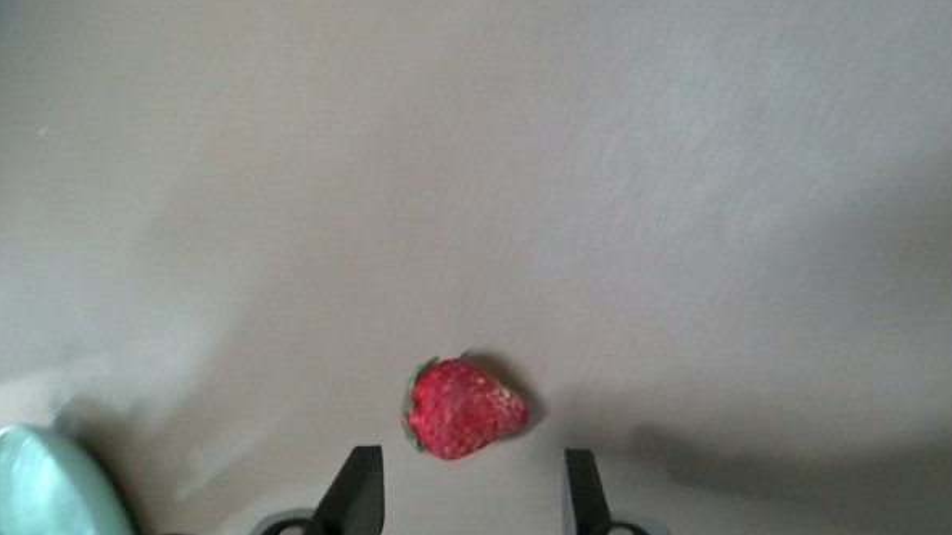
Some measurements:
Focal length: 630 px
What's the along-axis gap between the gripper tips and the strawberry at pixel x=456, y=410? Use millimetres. 25
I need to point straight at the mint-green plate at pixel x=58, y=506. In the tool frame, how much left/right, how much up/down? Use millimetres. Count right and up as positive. -269, -120
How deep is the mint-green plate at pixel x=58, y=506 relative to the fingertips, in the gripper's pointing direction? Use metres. 0.207
